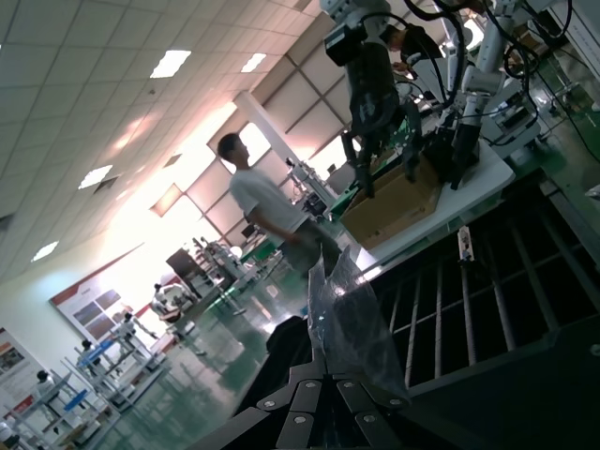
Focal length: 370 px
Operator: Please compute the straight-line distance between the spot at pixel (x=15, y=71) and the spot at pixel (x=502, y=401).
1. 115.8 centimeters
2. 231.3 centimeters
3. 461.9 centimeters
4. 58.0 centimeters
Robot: 3
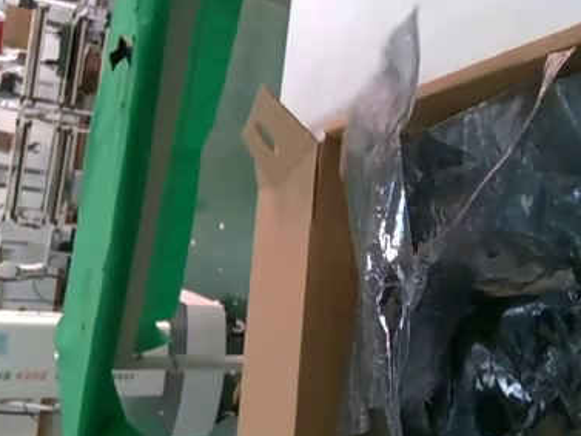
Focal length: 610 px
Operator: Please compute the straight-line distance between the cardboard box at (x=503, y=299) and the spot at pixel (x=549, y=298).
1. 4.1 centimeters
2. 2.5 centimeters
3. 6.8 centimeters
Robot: 2
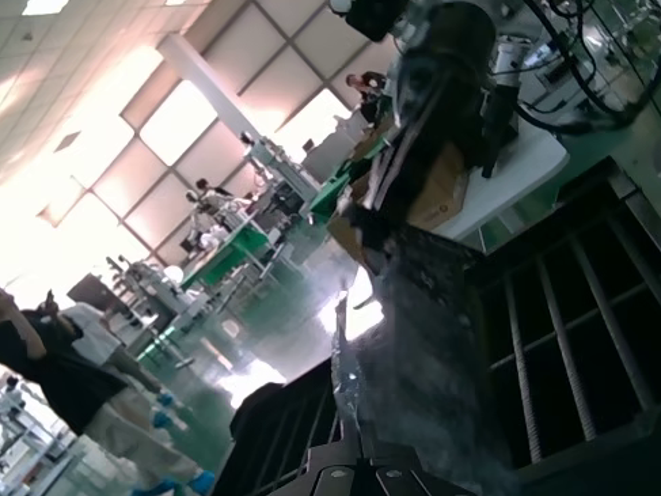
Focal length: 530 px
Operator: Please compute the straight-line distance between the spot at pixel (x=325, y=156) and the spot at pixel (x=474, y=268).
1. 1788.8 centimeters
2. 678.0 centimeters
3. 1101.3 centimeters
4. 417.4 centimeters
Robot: 2
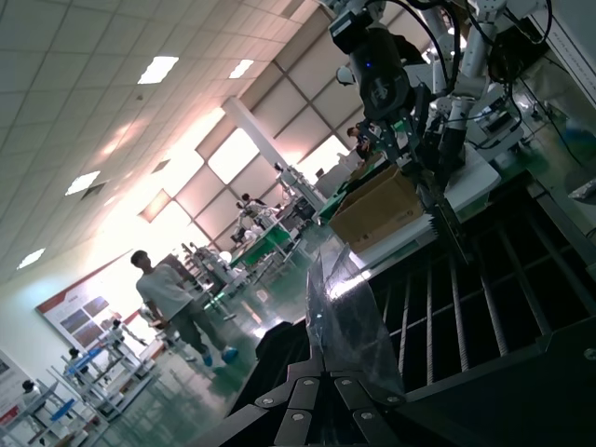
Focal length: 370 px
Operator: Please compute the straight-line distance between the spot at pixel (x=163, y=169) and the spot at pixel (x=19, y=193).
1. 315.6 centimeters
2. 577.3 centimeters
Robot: 1
